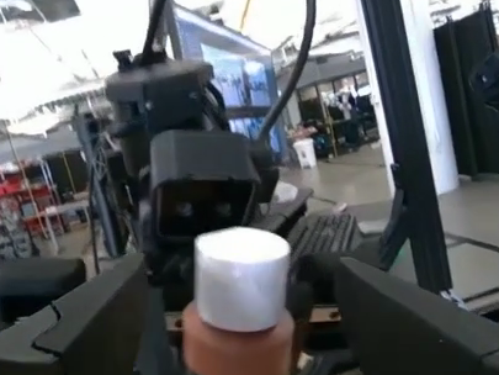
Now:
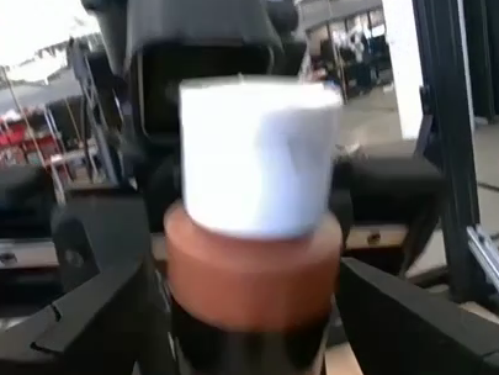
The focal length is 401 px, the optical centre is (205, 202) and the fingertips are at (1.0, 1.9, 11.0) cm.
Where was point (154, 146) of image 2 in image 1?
[166, 243]
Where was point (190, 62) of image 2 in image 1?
[196, 189]
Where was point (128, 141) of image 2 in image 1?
[147, 240]
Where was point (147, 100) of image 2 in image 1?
[162, 214]
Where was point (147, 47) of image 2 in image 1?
[165, 183]
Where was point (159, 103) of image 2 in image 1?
[171, 214]
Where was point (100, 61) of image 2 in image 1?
[116, 159]
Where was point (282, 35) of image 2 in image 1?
[264, 167]
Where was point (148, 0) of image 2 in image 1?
[166, 149]
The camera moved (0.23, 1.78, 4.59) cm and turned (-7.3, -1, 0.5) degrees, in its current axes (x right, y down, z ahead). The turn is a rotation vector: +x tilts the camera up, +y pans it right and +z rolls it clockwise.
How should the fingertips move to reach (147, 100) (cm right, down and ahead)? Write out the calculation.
Match in image 1: (162, 214)
Lens distortion: small
Without the rotation = (162, 214) rotated by (7.3, 1, -0.5) degrees = (169, 163)
Shift in y = 163 - 100 = 63 px
Pixels from centre = 163 - 202 = -39 px
Depth = (focal length * move down - pixels from centre * move ahead) / shift = (401 * 1.78 - (-39) * 4.59) / 63 = (713.78 - (-179.01)) / 63 = 892.79 / 63 = 14.2 cm
Right of the camera = (x - centre x) * depth / focal length = (147 - 205) * 14.2 / 401 = -2.1 cm
Down from the camera = (y - centre y) * depth / focal length = (100 - 202) * 14.2 / 401 = -3.6 cm
From the fingertips = (right, down, depth) - fingertips = (-2.1, -3.6, 14.2) - (1.0, 1.9, 11.0) = (-3.1, -5.5, 3.2) cm
Is that point where the fingertips would close? no
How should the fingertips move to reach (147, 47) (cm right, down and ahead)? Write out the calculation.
Match in image 1: (165, 183)
Lens distortion: small
Without the rotation = (165, 183) rotated by (7.3, 1, -0.5) degrees = (171, 132)
Shift in y = 132 - 47 = 85 px
Pixels from centre = 132 - 202 = -70 px
Depth = (focal length * move down - pixels from centre * move ahead) / shift = (401 * 1.78 - (-70) * 4.59) / 85 = (713.78 - (-321.3)) / 85 = 1035.08 / 85 = 12.2 cm
Right of the camera = (x - centre x) * depth / focal length = (147 - 205) * 12.2 / 401 = -1.8 cm
Down from the camera = (y - centre y) * depth / focal length = (47 - 202) * 12.2 / 401 = -4.7 cm
From the fingertips = (right, down, depth) - fingertips = (-1.8, -4.7, 12.2) - (1.0, 1.9, 11.0) = (-2.8, -6.6, 1.2) cm
Is that point where the fingertips would close? no
